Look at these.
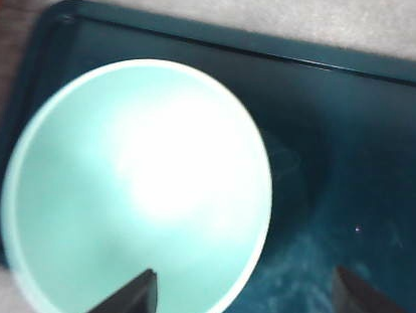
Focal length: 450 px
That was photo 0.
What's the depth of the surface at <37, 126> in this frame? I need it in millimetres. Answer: 214
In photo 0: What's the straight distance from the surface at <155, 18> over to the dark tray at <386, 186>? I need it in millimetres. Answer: 157
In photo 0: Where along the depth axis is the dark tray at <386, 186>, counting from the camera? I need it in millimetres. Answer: 214
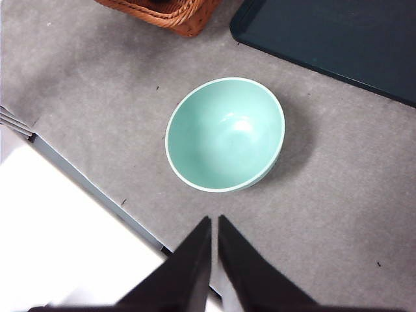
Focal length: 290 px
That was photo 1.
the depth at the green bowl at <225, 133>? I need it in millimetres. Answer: 333
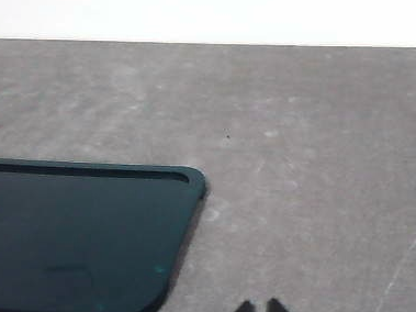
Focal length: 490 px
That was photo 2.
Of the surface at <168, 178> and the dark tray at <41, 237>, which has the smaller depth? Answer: dark tray at <41, 237>
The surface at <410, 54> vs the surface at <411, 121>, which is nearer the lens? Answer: surface at <411, 121>
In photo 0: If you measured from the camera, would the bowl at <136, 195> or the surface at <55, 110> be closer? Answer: surface at <55, 110>
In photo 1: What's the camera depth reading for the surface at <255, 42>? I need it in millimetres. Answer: 364
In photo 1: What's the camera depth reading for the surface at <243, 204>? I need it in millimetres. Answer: 308
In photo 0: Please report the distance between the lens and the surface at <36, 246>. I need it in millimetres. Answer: 211
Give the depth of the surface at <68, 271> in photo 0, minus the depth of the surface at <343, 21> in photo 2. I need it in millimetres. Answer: -444
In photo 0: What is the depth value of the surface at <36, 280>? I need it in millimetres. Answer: 202
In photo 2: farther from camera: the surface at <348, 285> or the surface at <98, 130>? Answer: surface at <98, 130>
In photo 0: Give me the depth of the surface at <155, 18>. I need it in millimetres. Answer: 264
